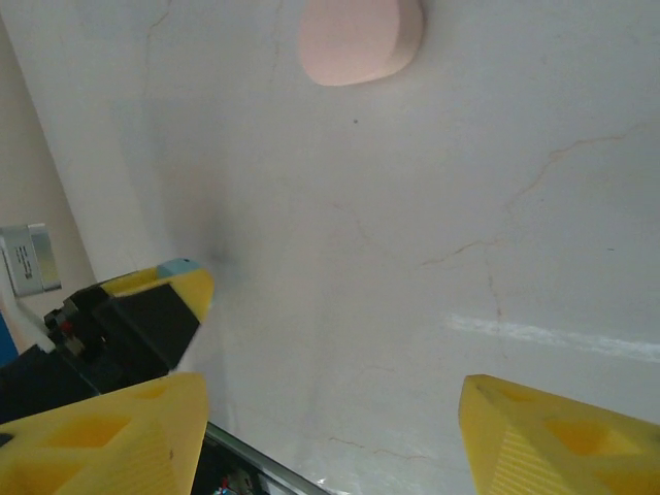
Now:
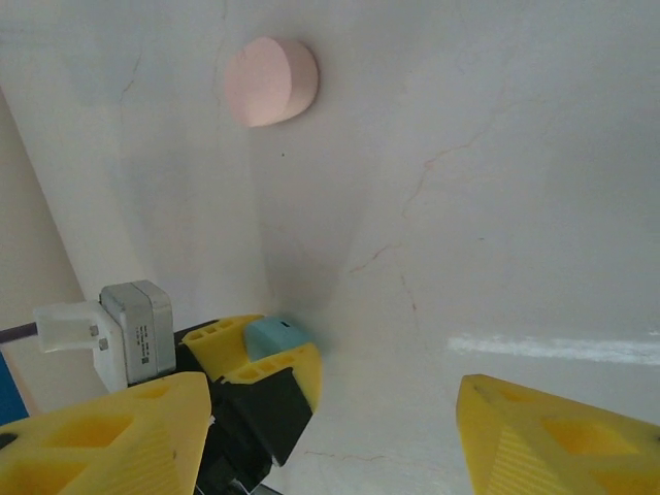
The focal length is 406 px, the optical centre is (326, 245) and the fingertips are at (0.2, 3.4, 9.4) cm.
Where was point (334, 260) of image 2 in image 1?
[403, 248]
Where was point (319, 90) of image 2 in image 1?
[420, 47]
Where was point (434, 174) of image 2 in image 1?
[561, 167]
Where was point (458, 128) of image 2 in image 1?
[610, 115]
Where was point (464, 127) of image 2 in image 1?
[619, 114]
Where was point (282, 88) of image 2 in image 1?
[383, 42]
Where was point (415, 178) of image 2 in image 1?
[533, 169]
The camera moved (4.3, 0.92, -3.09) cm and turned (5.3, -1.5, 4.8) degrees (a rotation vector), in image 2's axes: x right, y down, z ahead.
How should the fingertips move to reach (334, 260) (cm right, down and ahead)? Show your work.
In image 1: (403, 248)
Lens distortion: small
Corrected for the turn = (403, 248) rotated by (-5.3, 1.5, -4.8) degrees = (416, 279)
Disparity in x = 416 − 334 = 82 px
Pixels from centre = 416 − 326 = 90 px
Depth = (focal length × move right − pixels from centre × move ahead) ÷ disparity = (406 × 4.3 − 90 × (-3.09)) ÷ 82 = (1745.8 − (-278.1)) ÷ 82 = 2023.9 ÷ 82 = 24.7 cm
Right of the camera = (x − centre x) × depth ÷ focal length = (334 − 326) × 24.7 ÷ 406 = 0.5 cm
Down from the camera = (y − centre y) × depth ÷ focal length = (260 − 245) × 24.7 ÷ 406 = 0.9 cm
From the fingertips = (right, down, depth) − fingertips = (0.5, 0.9, 24.7) − (0.2, 3.4, 9.4) = (0.3, -2.5, 15.3) cm
Between the fingers? no
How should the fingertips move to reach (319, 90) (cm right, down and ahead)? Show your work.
In image 1: (420, 47)
Lens distortion: small
Corrected for the turn = (420, 47) rotated by (-5.3, 1.5, -4.8) degrees = (412, 83)
Disparity in x = 412 − 319 = 93 px
Pixels from centre = 412 − 326 = 86 px
Depth = (focal length × move right − pixels from centre × move ahead) ÷ disparity = (406 × 4.3 − 86 × (-3.09)) ÷ 93 = (1745.8 − (-265.74)) ÷ 93 = 2011.54 ÷ 93 = 21.6 cm
Right of the camera = (x − centre x) × depth ÷ focal length = (319 − 326) × 21.6 ÷ 406 = -0.4 cm
Down from the camera = (y − centre y) × depth ÷ focal length = (90 − 245) × 21.6 ÷ 406 = -8.2 cm
From the fingertips = (right, down, depth) − fingertips = (-0.4, -8.2, 21.6) − (0.2, 3.4, 9.4) = (-0.6, -11.6, 12.2) cm
Between the fingers? no
